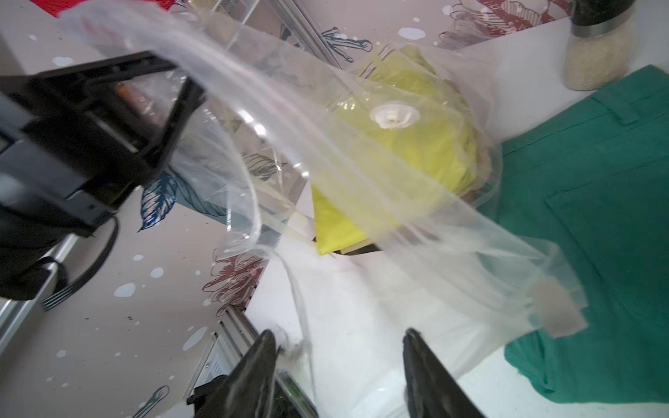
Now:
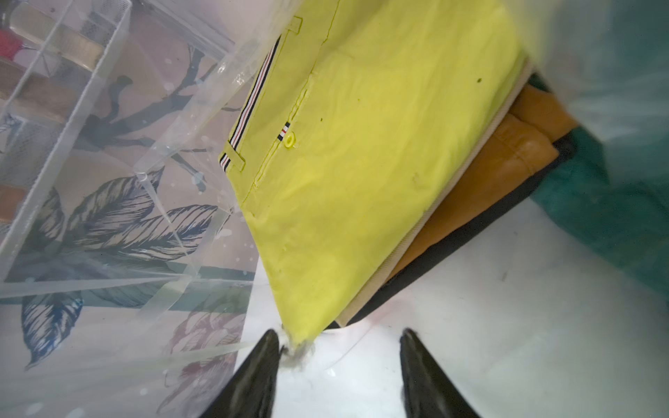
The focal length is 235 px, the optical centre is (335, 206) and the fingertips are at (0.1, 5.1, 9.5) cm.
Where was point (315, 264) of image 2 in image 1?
[342, 222]
